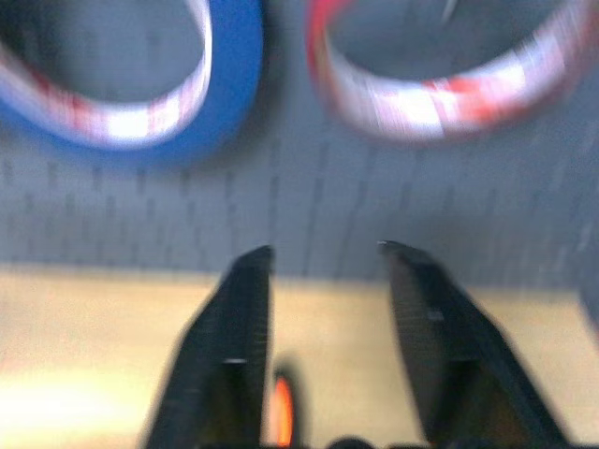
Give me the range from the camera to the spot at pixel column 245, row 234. About 253 mm.
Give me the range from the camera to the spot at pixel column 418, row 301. About 75 mm.
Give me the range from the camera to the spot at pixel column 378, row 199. About 222 mm.
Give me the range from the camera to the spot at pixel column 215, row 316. About 71 mm.
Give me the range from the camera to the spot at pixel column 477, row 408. About 64 mm.
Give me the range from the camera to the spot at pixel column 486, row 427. About 63 mm.
